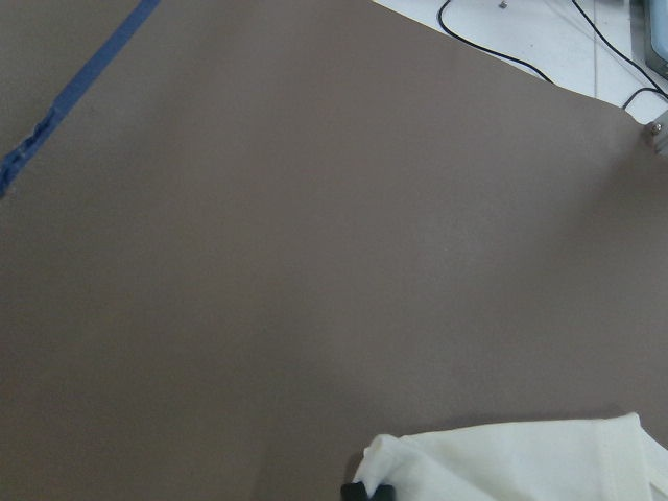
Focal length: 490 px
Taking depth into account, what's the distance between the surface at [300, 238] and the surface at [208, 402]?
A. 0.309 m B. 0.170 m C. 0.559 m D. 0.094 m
D
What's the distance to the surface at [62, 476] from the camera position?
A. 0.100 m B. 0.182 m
B
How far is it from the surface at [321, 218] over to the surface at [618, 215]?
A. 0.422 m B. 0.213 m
B
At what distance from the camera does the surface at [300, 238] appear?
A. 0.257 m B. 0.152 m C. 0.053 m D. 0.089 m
A
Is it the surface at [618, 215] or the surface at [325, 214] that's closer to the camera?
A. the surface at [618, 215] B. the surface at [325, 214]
B
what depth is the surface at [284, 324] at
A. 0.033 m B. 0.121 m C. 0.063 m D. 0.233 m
D
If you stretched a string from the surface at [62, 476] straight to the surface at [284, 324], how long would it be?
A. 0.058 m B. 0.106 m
B
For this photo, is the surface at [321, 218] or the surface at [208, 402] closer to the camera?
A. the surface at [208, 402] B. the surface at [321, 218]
A
